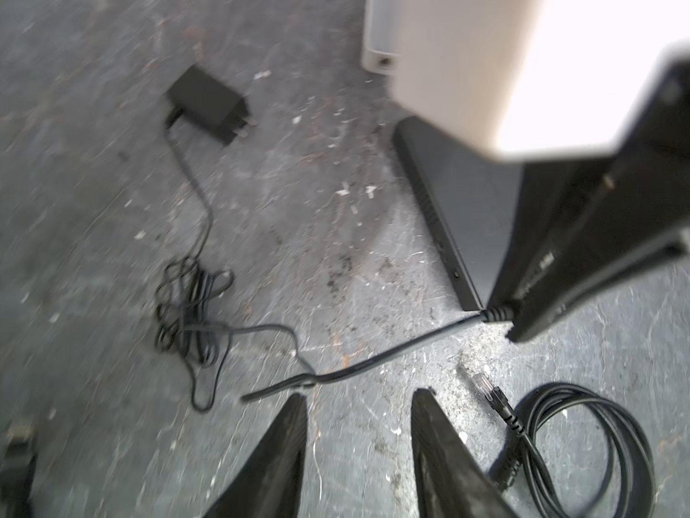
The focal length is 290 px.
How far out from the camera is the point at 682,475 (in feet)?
0.759

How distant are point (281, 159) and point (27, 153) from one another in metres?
0.190

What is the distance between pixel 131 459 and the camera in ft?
0.663

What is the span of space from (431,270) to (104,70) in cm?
32.1

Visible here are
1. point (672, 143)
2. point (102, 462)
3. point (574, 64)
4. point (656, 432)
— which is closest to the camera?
point (574, 64)

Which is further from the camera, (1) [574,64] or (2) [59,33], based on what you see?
(2) [59,33]

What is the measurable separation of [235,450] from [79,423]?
0.101 m

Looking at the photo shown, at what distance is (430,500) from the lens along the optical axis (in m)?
0.071

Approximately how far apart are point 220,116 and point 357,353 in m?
0.200

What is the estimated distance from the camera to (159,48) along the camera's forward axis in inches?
10.20

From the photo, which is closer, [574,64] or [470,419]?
[574,64]

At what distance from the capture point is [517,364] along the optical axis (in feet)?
0.775

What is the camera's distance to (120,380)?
210 mm

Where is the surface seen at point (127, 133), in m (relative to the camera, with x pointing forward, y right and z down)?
(0.242, -0.177, -0.096)

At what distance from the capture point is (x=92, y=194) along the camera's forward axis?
0.231 meters

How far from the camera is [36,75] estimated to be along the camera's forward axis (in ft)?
0.802

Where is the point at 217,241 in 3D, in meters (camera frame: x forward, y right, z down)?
(0.232, -0.099, -0.013)

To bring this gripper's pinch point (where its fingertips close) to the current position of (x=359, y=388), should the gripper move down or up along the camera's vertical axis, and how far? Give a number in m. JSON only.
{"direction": "down", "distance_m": 0.044}

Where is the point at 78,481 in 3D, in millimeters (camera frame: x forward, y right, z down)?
(198, -167, 130)

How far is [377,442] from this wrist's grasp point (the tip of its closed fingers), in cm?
14.4

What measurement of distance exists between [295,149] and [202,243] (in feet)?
0.346

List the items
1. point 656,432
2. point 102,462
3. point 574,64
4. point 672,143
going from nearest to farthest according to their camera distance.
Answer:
point 574,64
point 672,143
point 102,462
point 656,432

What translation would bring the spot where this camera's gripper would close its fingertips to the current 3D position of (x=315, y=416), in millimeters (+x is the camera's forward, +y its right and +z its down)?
(120, -24, 59)

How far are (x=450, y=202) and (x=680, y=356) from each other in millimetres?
251

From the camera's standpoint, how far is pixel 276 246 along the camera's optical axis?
0.774ft

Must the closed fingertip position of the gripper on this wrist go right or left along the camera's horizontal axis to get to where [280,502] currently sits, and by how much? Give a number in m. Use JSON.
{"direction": "left", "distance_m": 0.018}

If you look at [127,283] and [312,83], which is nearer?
[127,283]
